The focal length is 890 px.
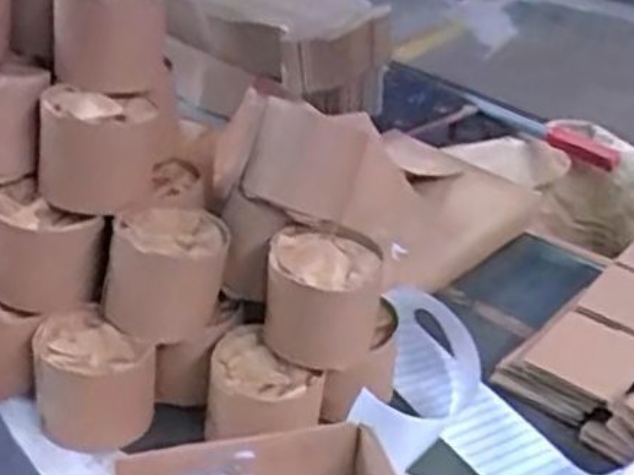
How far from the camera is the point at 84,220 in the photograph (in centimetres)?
73.8

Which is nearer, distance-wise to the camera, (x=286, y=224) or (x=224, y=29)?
(x=286, y=224)

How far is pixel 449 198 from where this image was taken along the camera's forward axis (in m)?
1.015

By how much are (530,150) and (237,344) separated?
868 mm

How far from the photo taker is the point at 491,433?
31.14 inches

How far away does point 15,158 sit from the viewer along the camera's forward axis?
2.443 feet

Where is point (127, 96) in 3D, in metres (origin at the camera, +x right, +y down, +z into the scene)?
(-0.158, -0.119, 0.756)

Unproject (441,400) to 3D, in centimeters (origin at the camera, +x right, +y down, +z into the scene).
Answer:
(11.7, 15.3, 83.3)

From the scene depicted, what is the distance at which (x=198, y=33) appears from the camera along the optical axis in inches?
49.52

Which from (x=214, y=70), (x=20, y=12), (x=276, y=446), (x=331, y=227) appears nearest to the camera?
(x=276, y=446)

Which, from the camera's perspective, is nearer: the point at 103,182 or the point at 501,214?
the point at 103,182

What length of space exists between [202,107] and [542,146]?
544 millimetres

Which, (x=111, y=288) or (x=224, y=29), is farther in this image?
(x=224, y=29)

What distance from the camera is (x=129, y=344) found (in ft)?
2.378

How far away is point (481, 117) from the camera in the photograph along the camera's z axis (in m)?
1.517

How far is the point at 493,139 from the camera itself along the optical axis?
1.462 m

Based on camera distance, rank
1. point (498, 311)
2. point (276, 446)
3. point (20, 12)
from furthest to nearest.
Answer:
point (498, 311) > point (20, 12) > point (276, 446)

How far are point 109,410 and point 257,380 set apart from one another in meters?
0.127

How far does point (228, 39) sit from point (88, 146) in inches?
23.57

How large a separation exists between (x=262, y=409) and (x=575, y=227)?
105.0 cm

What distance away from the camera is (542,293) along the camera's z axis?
3.271 ft

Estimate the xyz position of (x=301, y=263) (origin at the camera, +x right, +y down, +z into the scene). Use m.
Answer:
(-0.012, 0.021, 0.709)

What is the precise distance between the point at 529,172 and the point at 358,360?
85.1 cm
